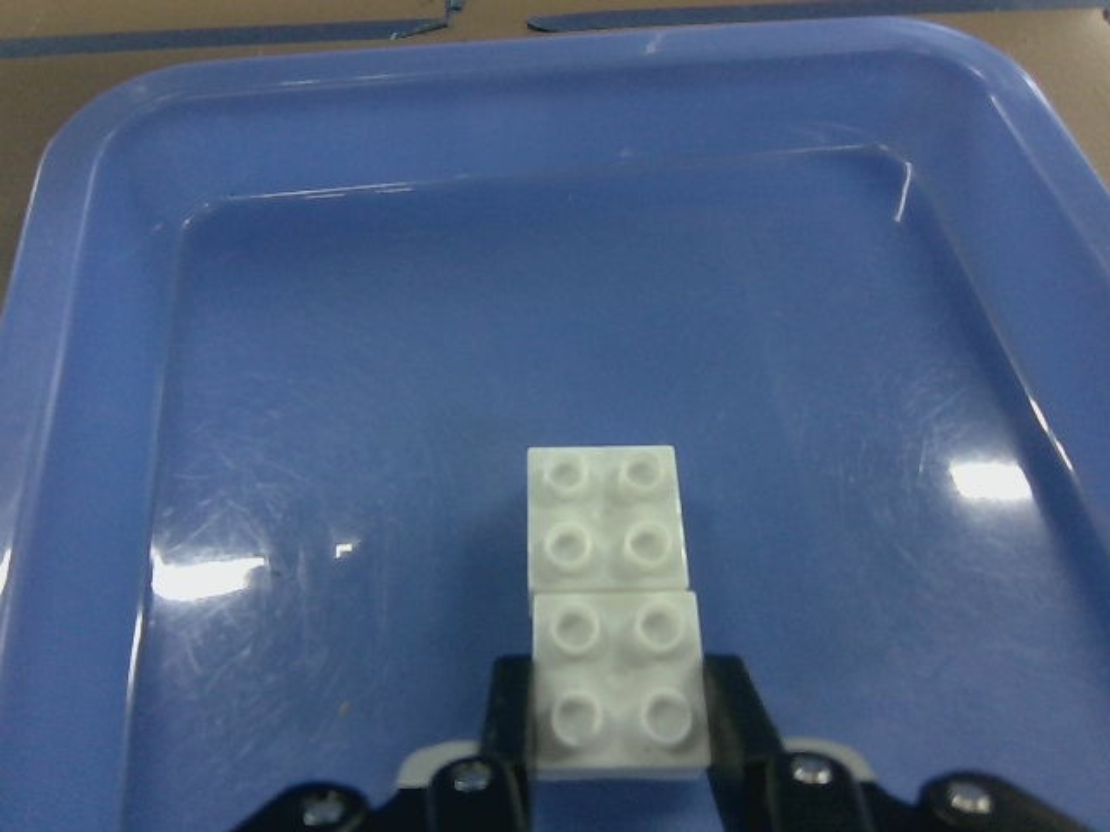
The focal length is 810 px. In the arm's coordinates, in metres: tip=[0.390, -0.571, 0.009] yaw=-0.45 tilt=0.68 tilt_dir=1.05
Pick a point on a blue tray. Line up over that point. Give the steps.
Blue tray: at (800, 252)
Going straight down, the gripper lands at: (617, 706)
Error right in the image ~ 0.059 m
Error up in the image ~ 0.124 m
Image right, in the arm's axes = (cos(yaw), sin(yaw)) = (cos(-0.45), sin(-0.45)) = (0.900, -0.435)
Image up, in the arm's axes = (-sin(yaw), cos(yaw)) = (0.435, 0.900)
Move = error right * image right + error up * image up = 0.059 * (0.900, -0.435) + 0.124 * (0.435, 0.900) = (0.107, 0.086) m
New position = tip + move = (0.390, -0.571) + (0.107, 0.086) = (0.497, -0.485) m
Length of the move = sqrt(0.107**2 + 0.086**2) = 0.137 m
Lined up already (within 0.02 m)? 0.137 >= 0.02, so no
